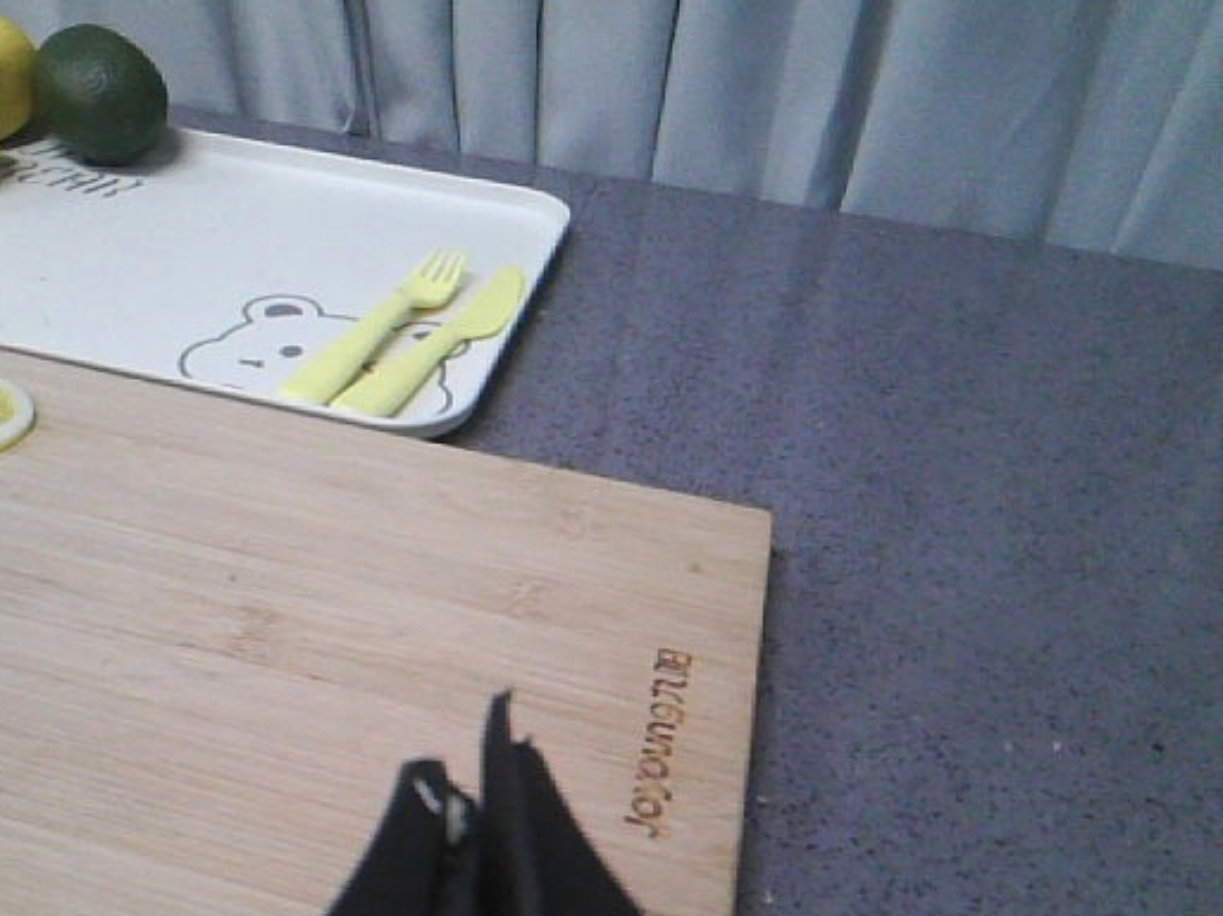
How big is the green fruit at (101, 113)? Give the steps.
True span ≈ 7.0 cm
Endpoints: (101, 27), (101, 163)
Apparent span = 163 − 27 = 136 px
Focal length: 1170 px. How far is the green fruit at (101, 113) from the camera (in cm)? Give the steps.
Distance = focal length × true span / apparent span = 1170 × 7.0 / 136 = 60.2 cm
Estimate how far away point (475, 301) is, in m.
0.55
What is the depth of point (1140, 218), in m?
0.66
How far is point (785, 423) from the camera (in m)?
0.49
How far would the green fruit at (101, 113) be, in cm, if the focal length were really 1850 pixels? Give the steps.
Distance = focal length × true span / apparent span = 1850 × 7.0 / 136 = 95.2 cm
